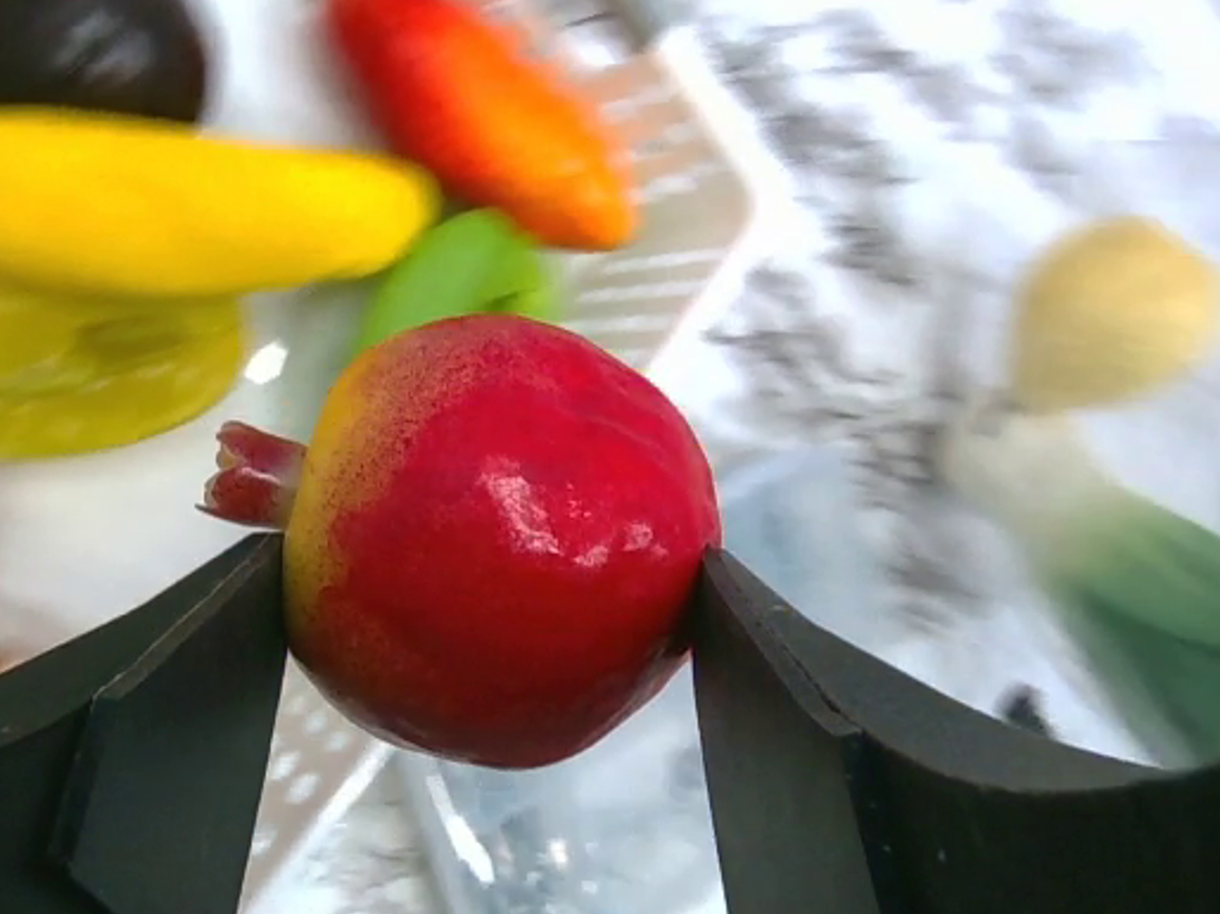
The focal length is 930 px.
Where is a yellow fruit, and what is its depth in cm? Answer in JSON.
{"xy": [1121, 307], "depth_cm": 37.2}
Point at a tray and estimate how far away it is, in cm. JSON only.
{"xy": [81, 537], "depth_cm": 26.4}
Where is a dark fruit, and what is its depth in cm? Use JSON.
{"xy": [51, 17], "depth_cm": 20.5}
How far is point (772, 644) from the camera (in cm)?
10.0
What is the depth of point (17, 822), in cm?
6.8
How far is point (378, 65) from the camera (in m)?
0.26
